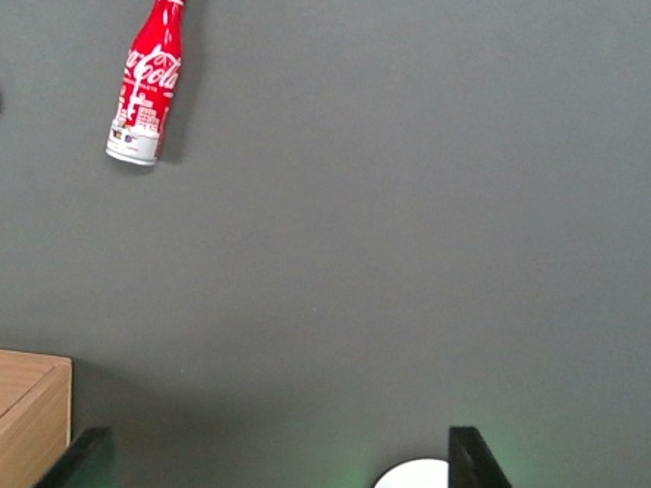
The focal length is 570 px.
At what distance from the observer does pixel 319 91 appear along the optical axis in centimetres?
61.3

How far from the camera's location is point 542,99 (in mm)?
625

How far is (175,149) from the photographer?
0.623 metres

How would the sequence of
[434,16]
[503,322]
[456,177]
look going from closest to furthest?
[434,16], [456,177], [503,322]

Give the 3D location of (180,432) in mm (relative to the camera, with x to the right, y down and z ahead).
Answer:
(-184, 239, 709)

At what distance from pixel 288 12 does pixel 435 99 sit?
182 millimetres

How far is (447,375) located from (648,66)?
41.7 centimetres

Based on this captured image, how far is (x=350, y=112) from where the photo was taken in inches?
24.41

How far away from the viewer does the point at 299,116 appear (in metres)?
0.619

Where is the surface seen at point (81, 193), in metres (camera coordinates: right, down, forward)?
(-0.276, -0.057, 0.631)

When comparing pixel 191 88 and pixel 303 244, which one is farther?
pixel 303 244

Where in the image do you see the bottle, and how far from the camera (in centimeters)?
[146, 74], 55.2 centimeters

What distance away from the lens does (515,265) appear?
67.1 centimetres

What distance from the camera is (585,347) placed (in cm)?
70.1

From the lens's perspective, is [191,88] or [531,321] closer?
[191,88]

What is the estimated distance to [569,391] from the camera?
71.4 cm

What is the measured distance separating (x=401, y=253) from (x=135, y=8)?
1.293 ft

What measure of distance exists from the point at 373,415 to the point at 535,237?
0.293 meters
